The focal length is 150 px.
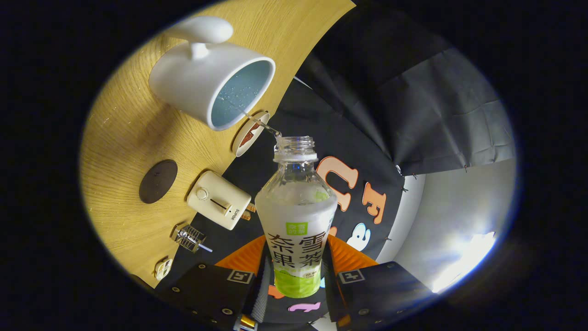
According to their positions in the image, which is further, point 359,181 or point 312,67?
point 359,181

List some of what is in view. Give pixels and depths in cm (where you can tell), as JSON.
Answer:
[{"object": "table", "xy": [124, 138]}, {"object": "bottle", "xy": [296, 220], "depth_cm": 8.0}]

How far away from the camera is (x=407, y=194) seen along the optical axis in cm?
134.2

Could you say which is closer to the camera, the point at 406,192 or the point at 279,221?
the point at 279,221

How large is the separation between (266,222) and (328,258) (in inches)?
2.21

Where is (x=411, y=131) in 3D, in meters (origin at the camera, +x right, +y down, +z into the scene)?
(0.824, -0.329, 0.817)

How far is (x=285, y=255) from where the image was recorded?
9.4 cm

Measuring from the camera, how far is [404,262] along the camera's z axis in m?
1.272

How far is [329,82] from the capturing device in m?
0.741

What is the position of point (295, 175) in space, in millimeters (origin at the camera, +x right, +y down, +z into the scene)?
(-1, 3, 90)

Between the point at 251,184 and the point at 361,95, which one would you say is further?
the point at 361,95

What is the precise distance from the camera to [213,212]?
291 mm

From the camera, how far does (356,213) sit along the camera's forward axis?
2.758 feet

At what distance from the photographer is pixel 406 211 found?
4.285ft

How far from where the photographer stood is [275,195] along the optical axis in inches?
3.36

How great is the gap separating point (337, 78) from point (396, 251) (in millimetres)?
2052

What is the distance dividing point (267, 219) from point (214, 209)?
0.273 m

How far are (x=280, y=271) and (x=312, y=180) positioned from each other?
100mm
